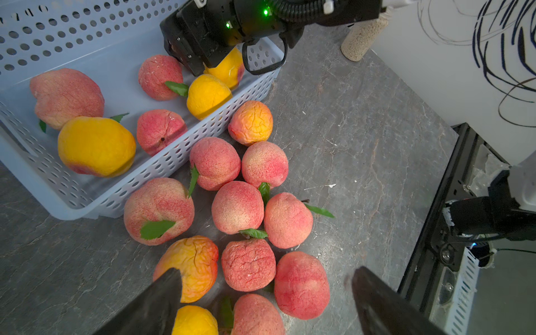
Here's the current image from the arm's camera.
If this photo were printed on thin paper and viewed from the printed side, on which side would the red peach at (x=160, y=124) be: right or left?
1: right
2: left
2
If I flick the basket at (x=97, y=37) sideways toward whichever left-or-right border of the image is closest, does it go right or left?
1: right
2: left
2
